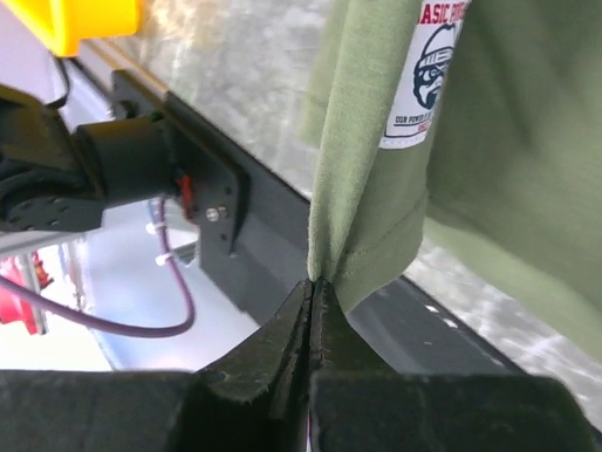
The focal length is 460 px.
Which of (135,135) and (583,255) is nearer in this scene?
(583,255)

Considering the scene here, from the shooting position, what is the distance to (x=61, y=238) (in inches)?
26.34

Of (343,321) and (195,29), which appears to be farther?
(195,29)

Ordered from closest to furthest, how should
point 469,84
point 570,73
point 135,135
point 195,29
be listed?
point 570,73
point 469,84
point 195,29
point 135,135

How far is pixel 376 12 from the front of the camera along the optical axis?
0.381ft

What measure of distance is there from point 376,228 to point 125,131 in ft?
0.827

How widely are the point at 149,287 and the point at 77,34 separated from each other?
0.287 m

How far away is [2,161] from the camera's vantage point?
0.258 meters

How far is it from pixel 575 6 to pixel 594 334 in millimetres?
114

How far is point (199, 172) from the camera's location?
34.2cm

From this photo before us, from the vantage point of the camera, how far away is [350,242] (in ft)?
0.481

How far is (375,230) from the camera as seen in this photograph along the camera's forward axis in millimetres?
151

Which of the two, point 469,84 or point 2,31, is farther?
point 2,31

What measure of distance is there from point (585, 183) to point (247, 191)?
0.210 metres

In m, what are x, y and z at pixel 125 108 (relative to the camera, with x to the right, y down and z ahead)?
(-0.146, -0.098, 0.397)

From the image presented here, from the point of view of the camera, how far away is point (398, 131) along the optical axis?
0.449 ft

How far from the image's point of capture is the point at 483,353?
202 millimetres

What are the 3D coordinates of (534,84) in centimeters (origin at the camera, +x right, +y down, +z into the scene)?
(8.2, -4.9, 15.6)

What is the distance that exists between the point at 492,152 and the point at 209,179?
21.2cm

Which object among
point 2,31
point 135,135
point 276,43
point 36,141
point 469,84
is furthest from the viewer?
point 2,31

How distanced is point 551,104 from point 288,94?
14.4cm

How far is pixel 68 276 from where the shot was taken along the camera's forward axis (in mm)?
901

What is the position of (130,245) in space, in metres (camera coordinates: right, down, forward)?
(-0.198, 0.023, 0.550)
